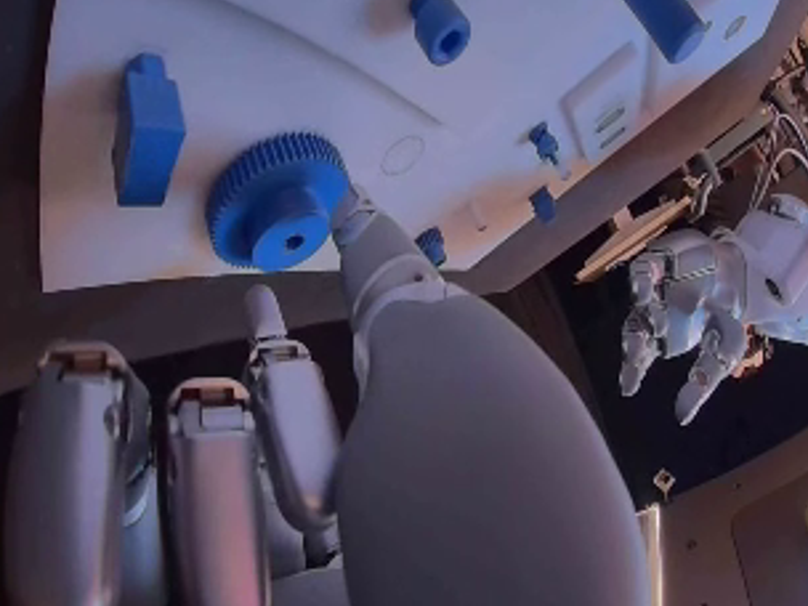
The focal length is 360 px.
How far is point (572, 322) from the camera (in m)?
2.14
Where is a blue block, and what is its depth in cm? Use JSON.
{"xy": [147, 126], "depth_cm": 6.2}
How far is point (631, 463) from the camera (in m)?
1.93
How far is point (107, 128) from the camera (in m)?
0.08
